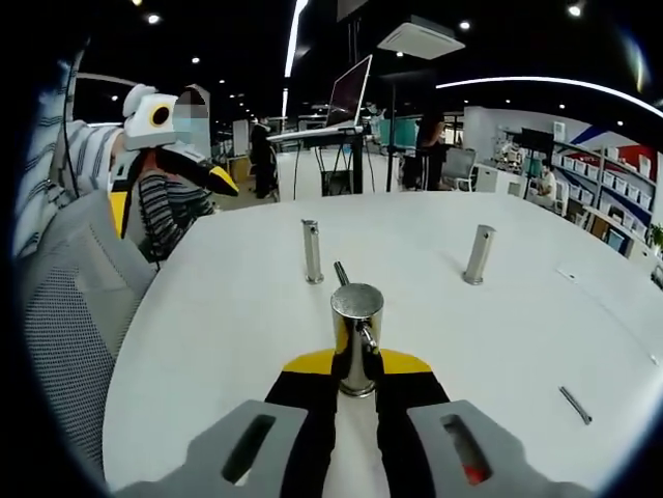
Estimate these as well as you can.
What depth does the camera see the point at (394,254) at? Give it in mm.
Around 276 mm.

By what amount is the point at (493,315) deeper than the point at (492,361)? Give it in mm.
Looks like 43 mm.

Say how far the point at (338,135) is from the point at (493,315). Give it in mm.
It's about 562 mm.

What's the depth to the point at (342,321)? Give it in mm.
It's roughly 88 mm from the lens.

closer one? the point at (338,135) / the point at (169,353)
Should be the point at (169,353).

